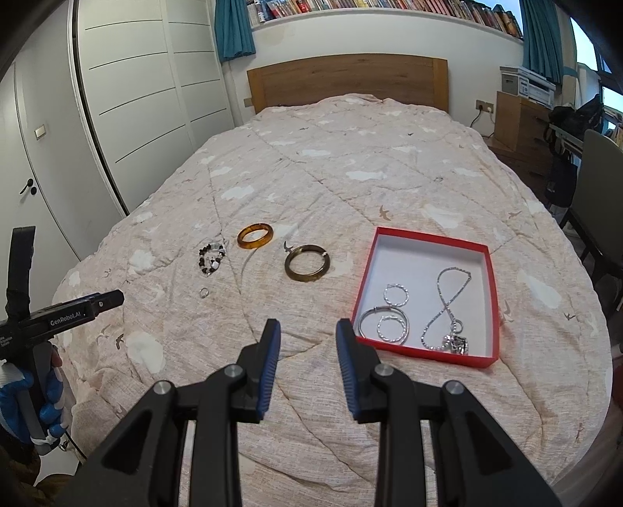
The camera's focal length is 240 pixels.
### the spot at pixel (x=295, y=139) or the wooden headboard at pixel (x=347, y=78) nearer to camera
Tell me briefly.
Closer: the spot at pixel (x=295, y=139)

### Find the distance between the spot at pixel (x=152, y=393) and the camera. A rough figure will do. Tell me briefly.
Somewhere near 57 mm.

### What is the Euclidean distance between the wooden headboard at pixel (x=347, y=78) and the red-rimmed box at pixel (x=495, y=296)? A rough figure will do. Answer in a sentence.
It's about 1785 mm.

